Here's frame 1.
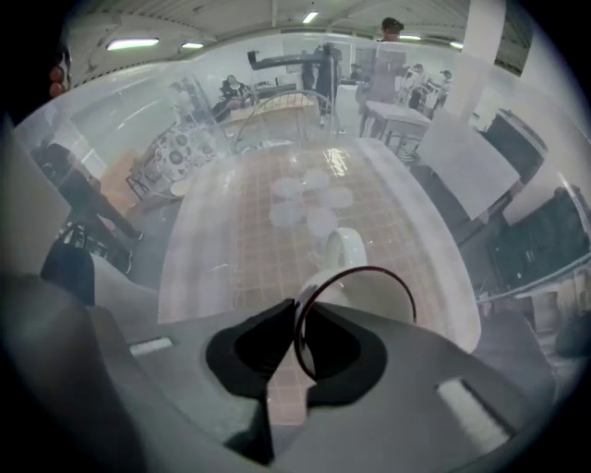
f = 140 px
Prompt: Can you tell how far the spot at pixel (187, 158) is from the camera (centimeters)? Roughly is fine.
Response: 67 cm.

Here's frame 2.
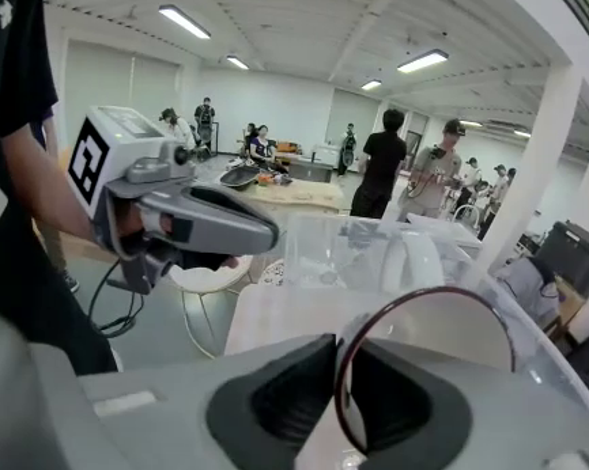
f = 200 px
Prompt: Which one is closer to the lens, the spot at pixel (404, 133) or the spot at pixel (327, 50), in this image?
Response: The spot at pixel (327, 50).

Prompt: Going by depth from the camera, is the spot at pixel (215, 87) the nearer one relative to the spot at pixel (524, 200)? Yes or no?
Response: No.

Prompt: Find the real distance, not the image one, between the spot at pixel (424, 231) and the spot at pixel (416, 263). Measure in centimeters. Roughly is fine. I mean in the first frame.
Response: 8 cm.

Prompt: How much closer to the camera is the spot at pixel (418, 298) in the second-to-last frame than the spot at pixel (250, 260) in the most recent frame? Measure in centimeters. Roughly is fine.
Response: 86 cm.

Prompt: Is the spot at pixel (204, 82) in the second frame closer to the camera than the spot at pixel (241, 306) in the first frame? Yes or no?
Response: No.

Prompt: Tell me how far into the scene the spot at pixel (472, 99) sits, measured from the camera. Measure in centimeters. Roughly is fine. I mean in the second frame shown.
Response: 279 cm.

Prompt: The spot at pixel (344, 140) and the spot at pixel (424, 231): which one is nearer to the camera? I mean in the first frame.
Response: The spot at pixel (424, 231).

